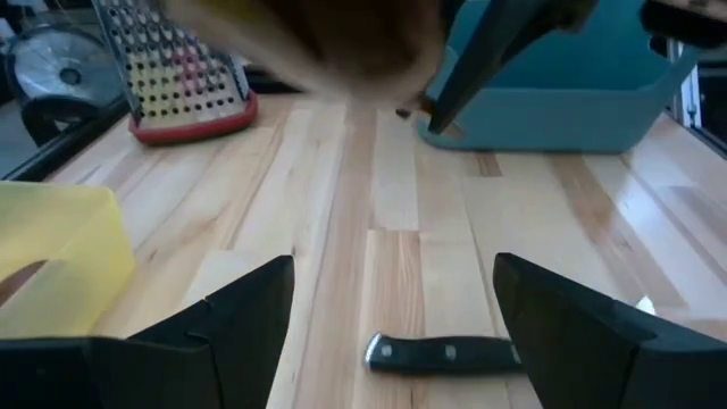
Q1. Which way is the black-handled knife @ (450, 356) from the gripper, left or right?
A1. It's right for the black-handled knife @ (450, 356).

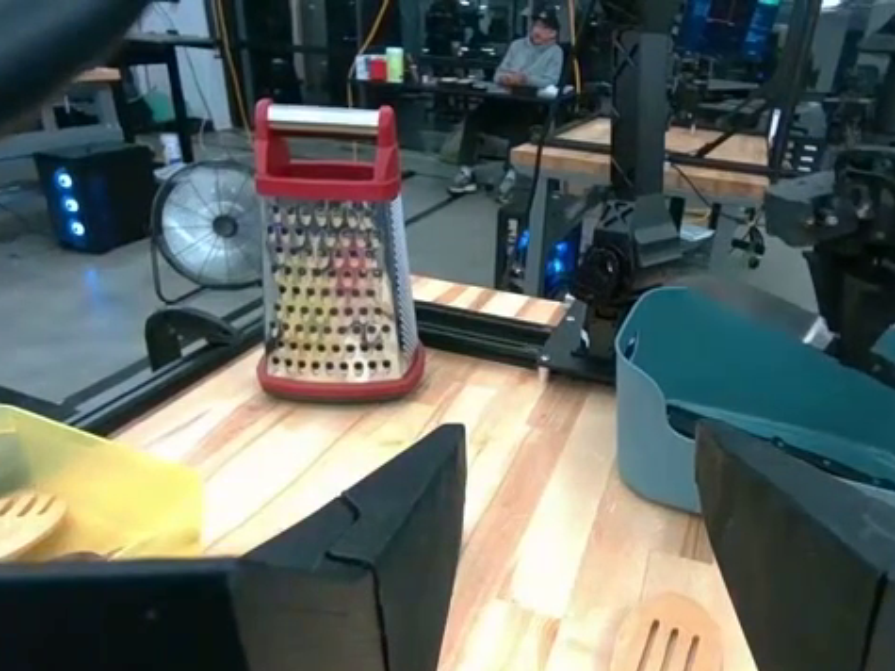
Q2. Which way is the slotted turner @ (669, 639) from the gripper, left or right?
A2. It's right for the slotted turner @ (669, 639).

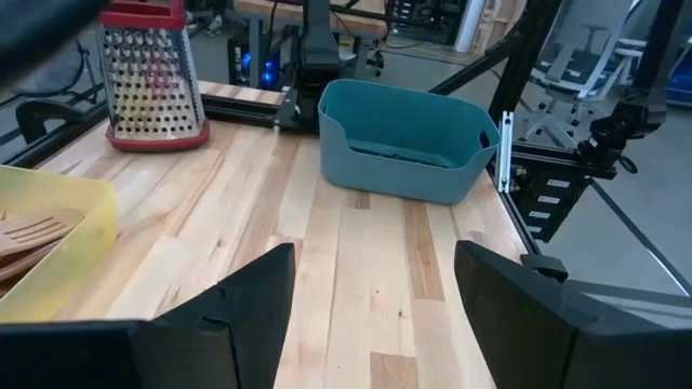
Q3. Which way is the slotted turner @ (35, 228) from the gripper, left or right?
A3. It's left for the slotted turner @ (35, 228).

